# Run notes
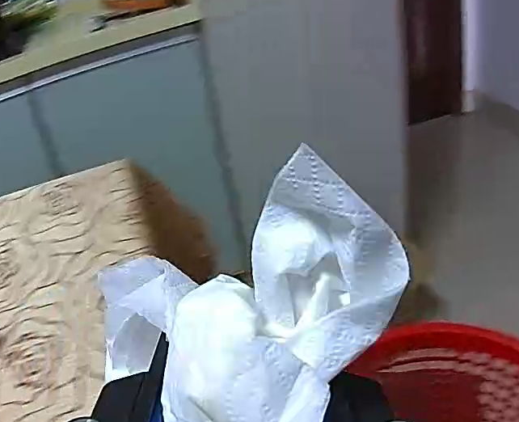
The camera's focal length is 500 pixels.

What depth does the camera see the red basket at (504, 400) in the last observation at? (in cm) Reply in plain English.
It's about 30.5 cm away.

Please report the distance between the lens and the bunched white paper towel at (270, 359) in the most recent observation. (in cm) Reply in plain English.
Around 7.5 cm.

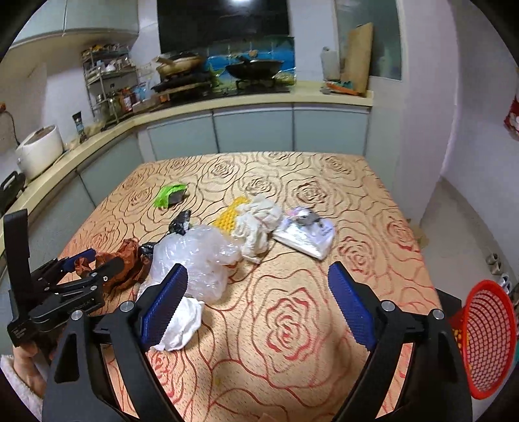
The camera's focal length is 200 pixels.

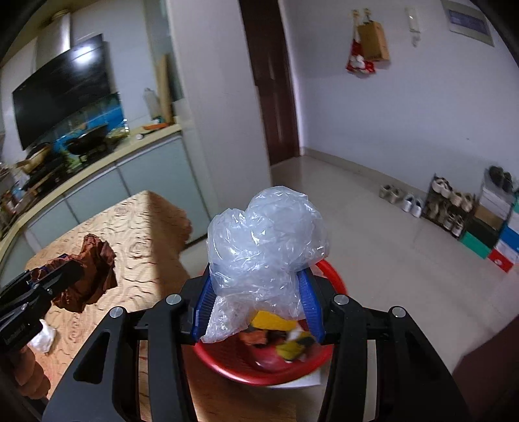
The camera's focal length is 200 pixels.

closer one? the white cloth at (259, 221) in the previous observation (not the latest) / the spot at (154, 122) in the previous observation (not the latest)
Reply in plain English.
It's the white cloth at (259, 221) in the previous observation (not the latest).

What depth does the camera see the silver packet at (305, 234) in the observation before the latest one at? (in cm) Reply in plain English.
About 23.9 cm.

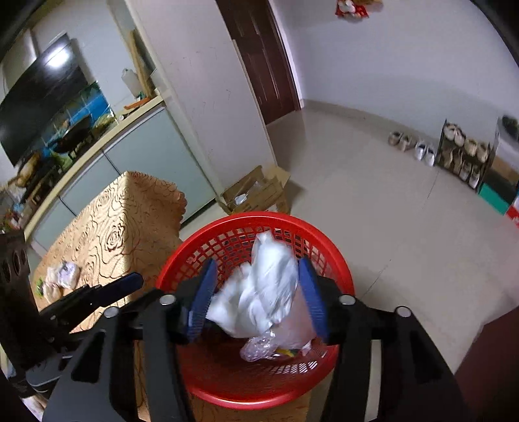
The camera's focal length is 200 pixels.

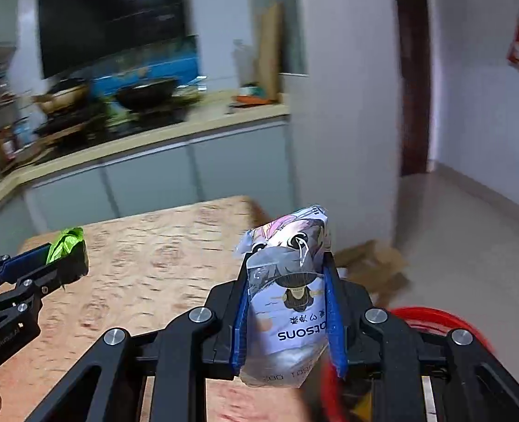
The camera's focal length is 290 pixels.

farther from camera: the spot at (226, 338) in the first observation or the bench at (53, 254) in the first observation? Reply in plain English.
Farther: the bench at (53, 254) in the first observation

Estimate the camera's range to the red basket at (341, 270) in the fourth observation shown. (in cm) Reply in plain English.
15.7 cm.

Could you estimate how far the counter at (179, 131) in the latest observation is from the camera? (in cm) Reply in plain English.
98.5 cm or so.

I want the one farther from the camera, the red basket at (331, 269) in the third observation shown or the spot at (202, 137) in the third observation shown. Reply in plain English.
The farther one is the spot at (202, 137) in the third observation shown.

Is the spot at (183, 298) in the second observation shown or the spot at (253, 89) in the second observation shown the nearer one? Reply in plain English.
The spot at (183, 298) in the second observation shown is the nearer one.

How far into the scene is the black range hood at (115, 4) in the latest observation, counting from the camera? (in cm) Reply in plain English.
Estimated at 100.2 cm.

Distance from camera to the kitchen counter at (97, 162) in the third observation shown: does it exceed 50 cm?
yes

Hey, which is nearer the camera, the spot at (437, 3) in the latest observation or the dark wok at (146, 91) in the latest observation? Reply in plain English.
That would be the dark wok at (146, 91) in the latest observation.

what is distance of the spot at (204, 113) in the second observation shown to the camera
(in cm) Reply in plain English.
It's about 81.6 cm away.

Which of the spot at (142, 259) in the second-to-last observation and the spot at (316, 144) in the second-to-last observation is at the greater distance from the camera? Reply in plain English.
Looks like the spot at (316, 144) in the second-to-last observation.

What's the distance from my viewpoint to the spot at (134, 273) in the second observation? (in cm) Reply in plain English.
21.3 cm or so.

